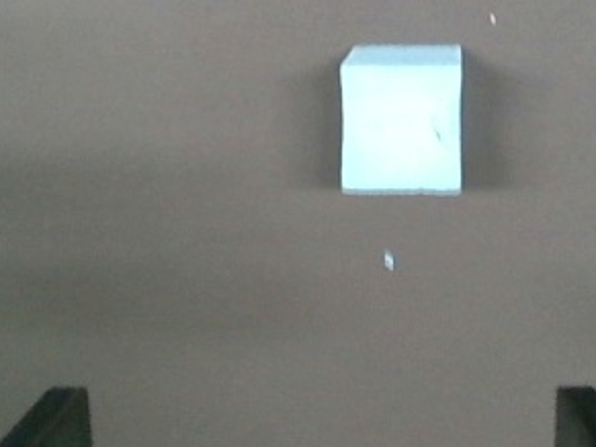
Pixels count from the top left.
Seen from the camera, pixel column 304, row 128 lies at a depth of 17.2 in.
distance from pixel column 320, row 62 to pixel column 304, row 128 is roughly 1.5 in
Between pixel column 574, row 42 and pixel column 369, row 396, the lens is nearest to pixel column 574, row 42.
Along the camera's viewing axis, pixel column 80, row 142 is 18.2 in out.
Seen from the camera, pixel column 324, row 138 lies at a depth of 17.2 in.
